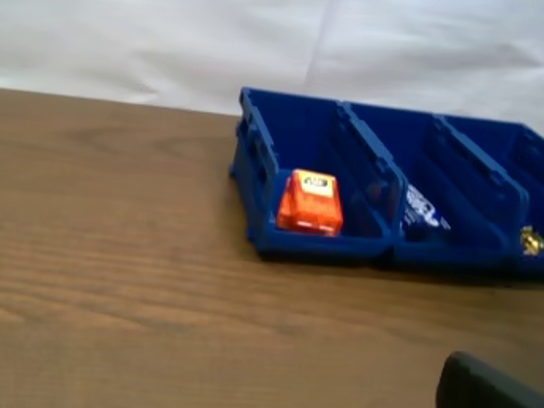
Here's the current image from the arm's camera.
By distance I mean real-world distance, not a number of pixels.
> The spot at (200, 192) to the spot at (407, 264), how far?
~0.185 m
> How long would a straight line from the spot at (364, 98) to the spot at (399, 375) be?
~0.365 m
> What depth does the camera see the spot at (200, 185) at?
~0.476 m
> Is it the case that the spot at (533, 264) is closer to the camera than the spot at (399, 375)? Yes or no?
no
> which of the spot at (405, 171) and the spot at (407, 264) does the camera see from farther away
the spot at (405, 171)
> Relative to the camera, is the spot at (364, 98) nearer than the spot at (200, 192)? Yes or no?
no
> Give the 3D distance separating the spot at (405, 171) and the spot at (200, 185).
~0.205 m
